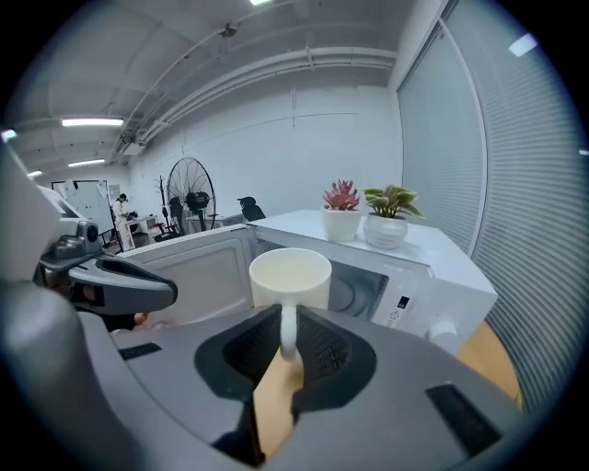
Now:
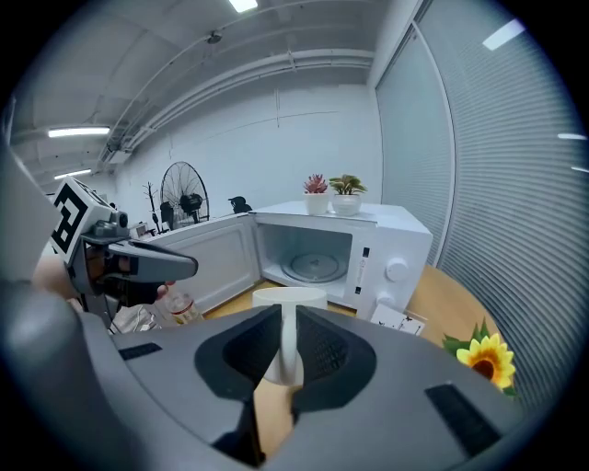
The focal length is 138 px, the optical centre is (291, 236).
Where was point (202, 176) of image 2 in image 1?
[210, 173]
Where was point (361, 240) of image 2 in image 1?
[400, 286]
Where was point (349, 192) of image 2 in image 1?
[392, 213]
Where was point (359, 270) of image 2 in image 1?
[388, 321]
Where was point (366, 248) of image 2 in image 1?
[405, 298]
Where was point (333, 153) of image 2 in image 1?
[351, 157]
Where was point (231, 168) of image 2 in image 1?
[243, 167]
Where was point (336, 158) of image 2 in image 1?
[353, 163]
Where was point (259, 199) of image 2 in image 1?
[269, 201]
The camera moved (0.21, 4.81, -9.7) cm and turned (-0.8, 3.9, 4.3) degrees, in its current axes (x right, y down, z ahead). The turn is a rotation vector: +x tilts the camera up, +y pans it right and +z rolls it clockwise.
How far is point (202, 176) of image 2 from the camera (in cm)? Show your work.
In image 1: (210, 173)
Lens distortion: too large to triangulate
Depth by eye ≈ 220.4 cm
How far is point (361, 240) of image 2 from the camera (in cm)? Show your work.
In image 1: (400, 286)
Lens distortion: too large to triangulate
Depth by eye ≈ 26.4 cm
